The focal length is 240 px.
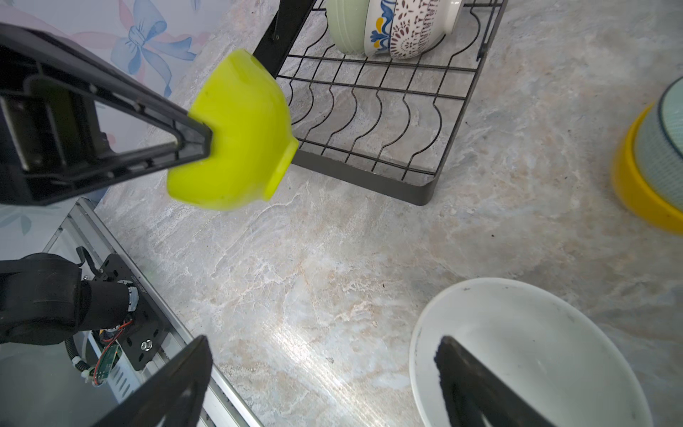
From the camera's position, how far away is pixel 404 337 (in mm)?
245

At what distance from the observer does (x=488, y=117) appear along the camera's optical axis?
276mm

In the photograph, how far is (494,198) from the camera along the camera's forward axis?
25.1cm

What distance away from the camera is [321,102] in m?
0.366

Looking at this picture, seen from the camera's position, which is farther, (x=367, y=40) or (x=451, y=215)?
(x=367, y=40)

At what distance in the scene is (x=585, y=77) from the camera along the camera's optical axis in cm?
25.5

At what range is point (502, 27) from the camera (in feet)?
0.993

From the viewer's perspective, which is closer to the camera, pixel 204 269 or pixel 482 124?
pixel 482 124

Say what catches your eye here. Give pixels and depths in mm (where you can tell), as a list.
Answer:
- lime green bowl (236,137): 144 mm
- yellow bowl (635,192)
- white bowl (535,352): 207 mm

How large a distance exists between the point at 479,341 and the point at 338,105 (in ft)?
1.035

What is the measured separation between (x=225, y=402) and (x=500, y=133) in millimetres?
434

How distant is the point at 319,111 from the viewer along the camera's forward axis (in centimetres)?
36.3

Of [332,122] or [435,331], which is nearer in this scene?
[435,331]

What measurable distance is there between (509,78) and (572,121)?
7.8 centimetres

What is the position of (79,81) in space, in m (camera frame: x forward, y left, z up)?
(0.104, 0.107, 0.053)

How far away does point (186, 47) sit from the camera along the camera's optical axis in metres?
0.573

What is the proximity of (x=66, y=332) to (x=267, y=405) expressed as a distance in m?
0.266

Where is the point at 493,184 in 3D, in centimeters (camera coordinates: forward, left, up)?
(25.5, -17.9, 2.9)
